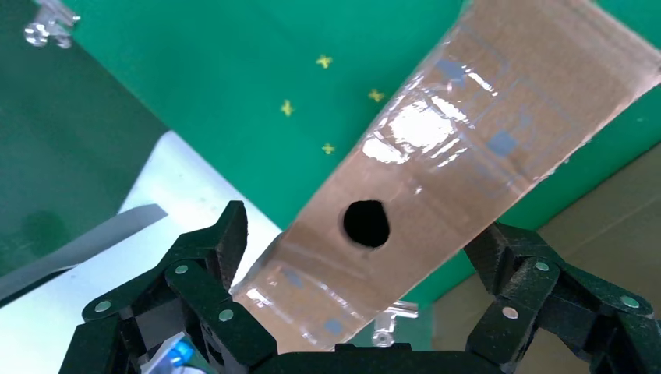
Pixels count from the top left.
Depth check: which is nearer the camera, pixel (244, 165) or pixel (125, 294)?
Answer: pixel (125, 294)
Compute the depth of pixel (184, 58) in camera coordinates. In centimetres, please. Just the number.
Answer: 37.9
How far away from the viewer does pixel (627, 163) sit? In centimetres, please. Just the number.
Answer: 29.3
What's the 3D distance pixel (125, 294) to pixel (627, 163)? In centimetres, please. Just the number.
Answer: 37.5
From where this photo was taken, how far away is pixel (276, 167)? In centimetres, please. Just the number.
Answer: 39.5
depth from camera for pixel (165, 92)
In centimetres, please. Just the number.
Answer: 40.3
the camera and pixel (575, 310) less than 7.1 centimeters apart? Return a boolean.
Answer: false
